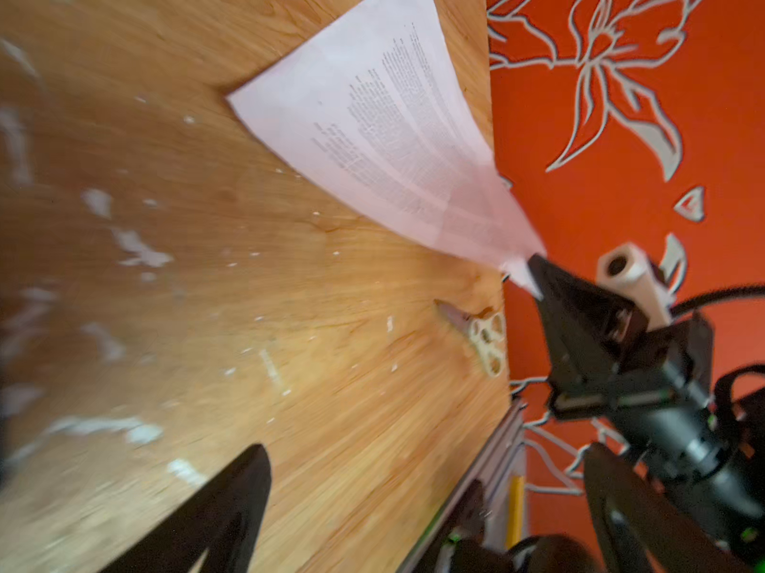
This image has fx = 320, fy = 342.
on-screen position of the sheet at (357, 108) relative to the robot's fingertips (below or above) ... above
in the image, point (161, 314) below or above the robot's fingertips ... above
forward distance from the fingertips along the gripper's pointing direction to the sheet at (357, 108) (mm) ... 205
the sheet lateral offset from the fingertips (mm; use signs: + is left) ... 46
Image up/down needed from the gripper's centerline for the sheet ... up
